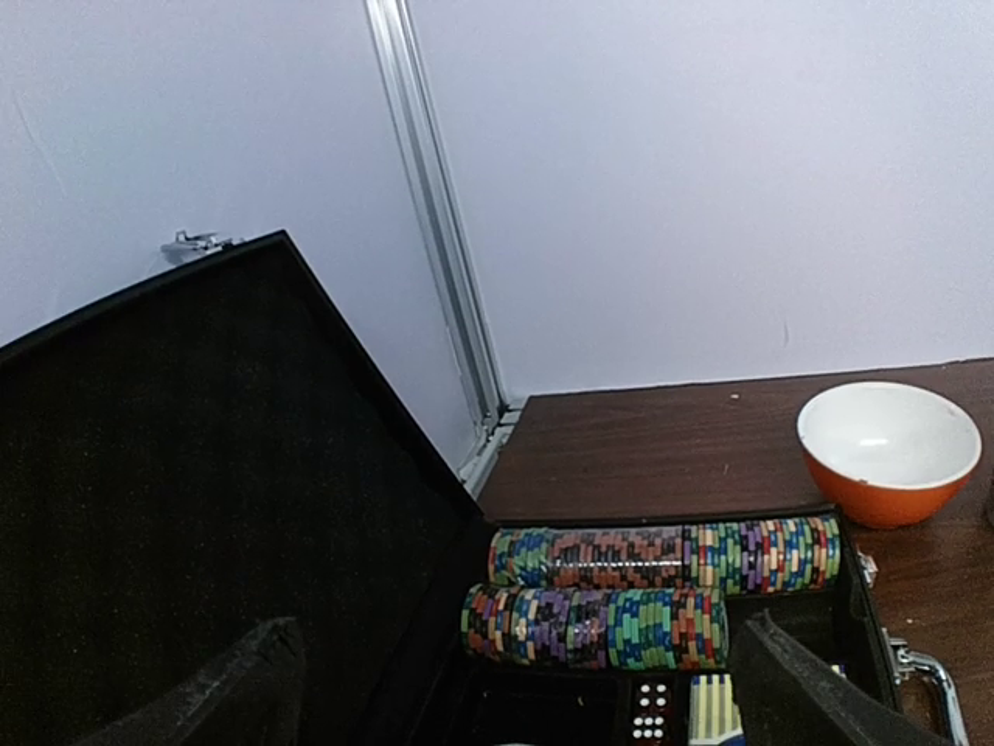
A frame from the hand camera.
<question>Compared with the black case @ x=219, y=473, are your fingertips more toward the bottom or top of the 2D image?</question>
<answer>bottom</answer>
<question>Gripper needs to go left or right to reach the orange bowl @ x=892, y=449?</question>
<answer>right</answer>
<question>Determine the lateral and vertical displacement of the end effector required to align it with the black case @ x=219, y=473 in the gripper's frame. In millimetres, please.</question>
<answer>left: 121, then down: 23</answer>
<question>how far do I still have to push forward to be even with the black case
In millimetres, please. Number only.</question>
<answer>91</answer>
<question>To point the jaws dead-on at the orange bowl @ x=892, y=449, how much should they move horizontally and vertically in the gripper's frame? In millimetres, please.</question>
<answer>right: 243, then down: 66</answer>
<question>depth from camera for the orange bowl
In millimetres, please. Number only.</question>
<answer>276</answer>
